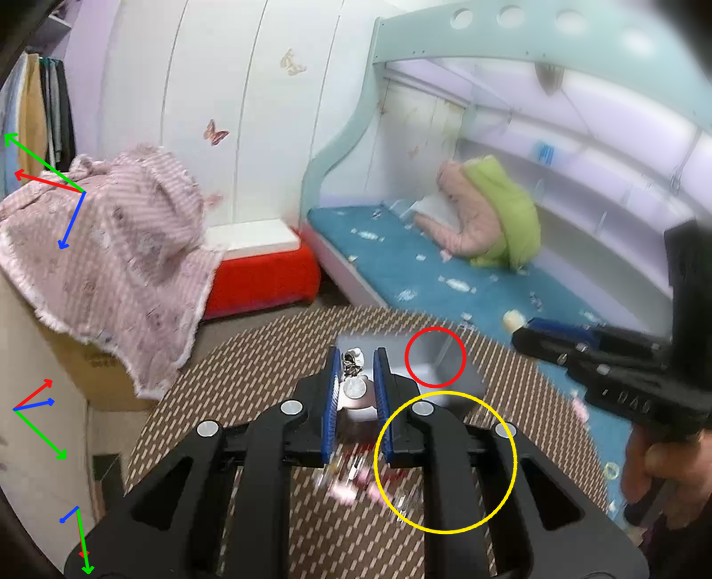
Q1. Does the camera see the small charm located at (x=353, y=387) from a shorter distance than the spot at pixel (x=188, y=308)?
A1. Yes

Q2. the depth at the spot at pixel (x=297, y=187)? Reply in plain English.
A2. The depth is 1.408 m.

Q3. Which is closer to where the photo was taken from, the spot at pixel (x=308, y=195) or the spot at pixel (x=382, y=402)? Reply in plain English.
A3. The spot at pixel (x=382, y=402), I think.

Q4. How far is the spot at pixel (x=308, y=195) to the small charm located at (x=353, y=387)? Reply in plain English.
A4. I get 1.467 m.

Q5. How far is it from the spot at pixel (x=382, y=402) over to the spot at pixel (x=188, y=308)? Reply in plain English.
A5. approx 1.055 m

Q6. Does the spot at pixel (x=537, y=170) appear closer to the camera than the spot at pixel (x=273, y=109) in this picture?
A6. No

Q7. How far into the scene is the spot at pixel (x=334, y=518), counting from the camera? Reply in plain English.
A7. Roughly 0.170 m from the viewpoint.

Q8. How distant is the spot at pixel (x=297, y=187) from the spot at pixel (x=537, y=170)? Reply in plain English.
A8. Close to 1.447 m.

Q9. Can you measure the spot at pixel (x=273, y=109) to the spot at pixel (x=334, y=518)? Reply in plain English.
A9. I'd say 1.458 m.

